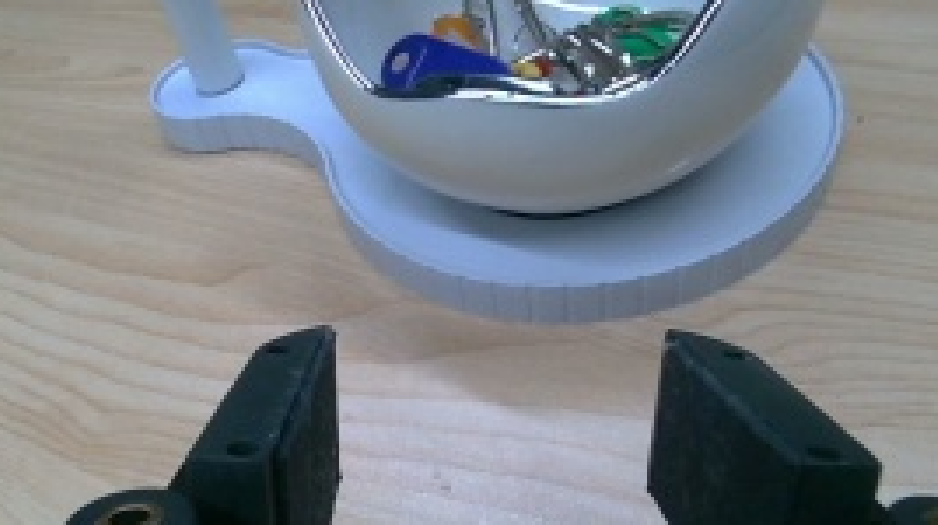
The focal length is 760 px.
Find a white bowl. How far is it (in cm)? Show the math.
Pixel: (512, 148)
Opposite edges: (323, 78), (785, 78)
Apparent size = 785 - 323 = 462 px
Real size ≈ 11.2 cm
Distance from the camera = focal length × real size / apparent size = 760 × 11.2 / 462 = 18.4 cm
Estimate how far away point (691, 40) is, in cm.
15.6
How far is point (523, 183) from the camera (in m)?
0.184
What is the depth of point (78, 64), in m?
0.367
